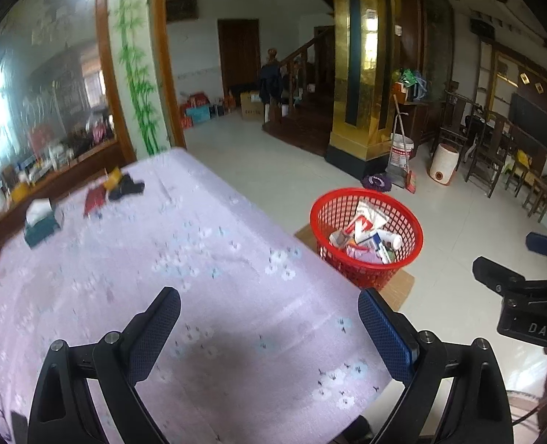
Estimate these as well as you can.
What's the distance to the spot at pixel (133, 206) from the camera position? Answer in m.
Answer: 0.481 meters
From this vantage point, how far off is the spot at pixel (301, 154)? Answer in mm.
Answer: 2392 millimeters
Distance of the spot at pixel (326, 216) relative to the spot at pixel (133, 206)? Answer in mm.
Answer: 455 millimeters
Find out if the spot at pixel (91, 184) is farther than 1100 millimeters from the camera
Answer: no
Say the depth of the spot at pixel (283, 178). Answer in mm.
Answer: 2003 millimeters
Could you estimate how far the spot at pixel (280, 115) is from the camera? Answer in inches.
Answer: 118.1 inches
